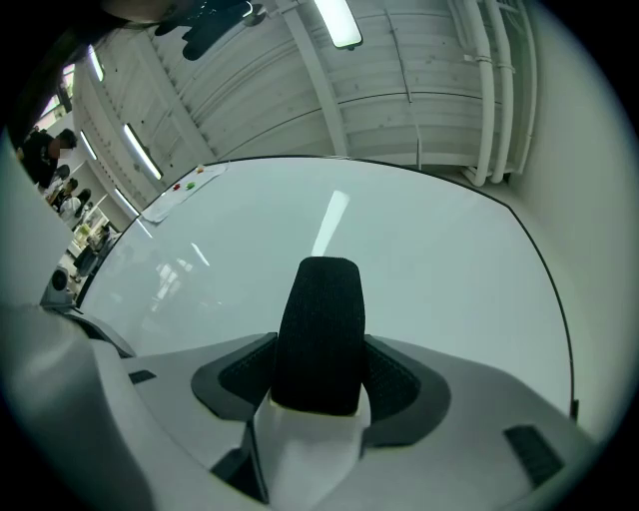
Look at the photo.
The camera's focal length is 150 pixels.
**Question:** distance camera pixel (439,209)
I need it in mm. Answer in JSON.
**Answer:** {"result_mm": 243}

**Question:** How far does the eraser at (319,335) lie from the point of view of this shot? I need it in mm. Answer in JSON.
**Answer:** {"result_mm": 91}

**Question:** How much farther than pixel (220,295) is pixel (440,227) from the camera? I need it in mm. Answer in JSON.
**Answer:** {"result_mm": 59}

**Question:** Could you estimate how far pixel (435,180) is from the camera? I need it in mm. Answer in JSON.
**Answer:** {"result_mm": 326}

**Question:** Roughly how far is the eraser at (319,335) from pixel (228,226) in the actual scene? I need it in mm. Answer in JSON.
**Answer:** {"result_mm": 229}

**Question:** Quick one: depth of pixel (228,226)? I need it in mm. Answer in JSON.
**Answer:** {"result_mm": 224}

